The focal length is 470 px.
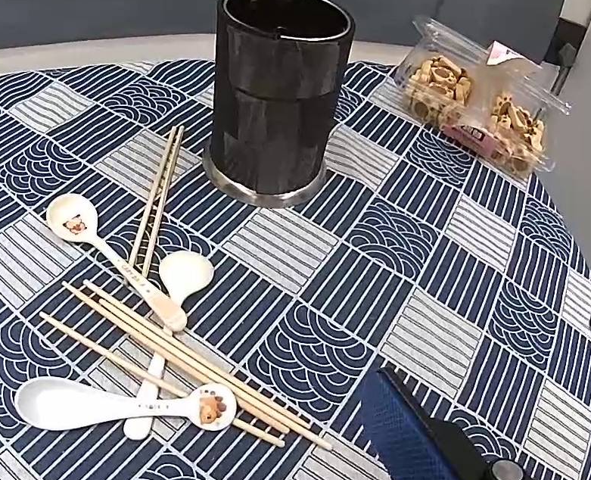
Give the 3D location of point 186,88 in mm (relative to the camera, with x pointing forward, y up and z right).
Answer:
(507, 174, -119)

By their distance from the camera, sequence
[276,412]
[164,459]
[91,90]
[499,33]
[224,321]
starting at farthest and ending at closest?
1. [499,33]
2. [91,90]
3. [224,321]
4. [276,412]
5. [164,459]

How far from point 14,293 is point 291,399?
0.232m

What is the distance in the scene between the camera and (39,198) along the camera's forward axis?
14.89 inches

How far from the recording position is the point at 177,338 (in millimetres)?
332

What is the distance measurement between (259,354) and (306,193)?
0.521ft

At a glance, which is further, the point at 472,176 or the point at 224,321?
the point at 472,176

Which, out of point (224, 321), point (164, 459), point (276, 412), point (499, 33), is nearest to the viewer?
point (164, 459)

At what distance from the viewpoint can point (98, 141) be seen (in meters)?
0.434

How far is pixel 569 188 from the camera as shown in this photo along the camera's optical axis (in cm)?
73.4

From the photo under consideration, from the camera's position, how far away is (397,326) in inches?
14.93

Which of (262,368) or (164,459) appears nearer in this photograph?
(164,459)

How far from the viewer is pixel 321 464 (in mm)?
302

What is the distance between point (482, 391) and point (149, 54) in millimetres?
535

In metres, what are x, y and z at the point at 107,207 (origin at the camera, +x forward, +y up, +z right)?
(0.388, 0.030, -0.165)

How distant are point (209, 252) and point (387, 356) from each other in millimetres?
170

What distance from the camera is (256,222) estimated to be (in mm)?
410

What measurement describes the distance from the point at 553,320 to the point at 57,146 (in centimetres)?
53.5

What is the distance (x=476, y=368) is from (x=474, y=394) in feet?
0.079

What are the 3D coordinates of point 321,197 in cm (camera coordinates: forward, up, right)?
(44.6, 4.0, 2.5)

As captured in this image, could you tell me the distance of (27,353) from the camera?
29.6 centimetres

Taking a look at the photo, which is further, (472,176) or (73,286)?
(472,176)

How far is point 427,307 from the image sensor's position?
0.397 meters
